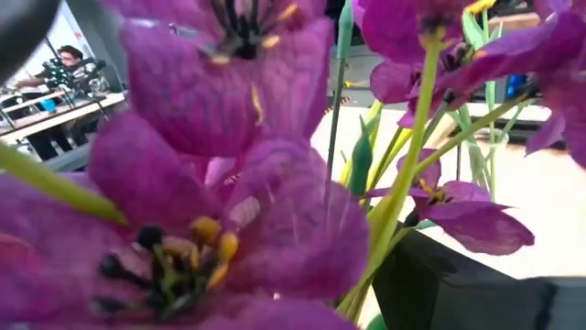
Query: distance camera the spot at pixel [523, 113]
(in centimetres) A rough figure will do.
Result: approx. 62 centimetres
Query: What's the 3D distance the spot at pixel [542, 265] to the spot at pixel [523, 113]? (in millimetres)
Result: approx. 415 millimetres
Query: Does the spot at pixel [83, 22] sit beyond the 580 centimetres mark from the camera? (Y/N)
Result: N
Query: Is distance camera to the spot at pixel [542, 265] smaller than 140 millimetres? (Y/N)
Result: N
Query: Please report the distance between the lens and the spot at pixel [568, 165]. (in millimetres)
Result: approx. 471 millimetres
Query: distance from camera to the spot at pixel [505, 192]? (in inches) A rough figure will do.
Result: approx. 18 inches
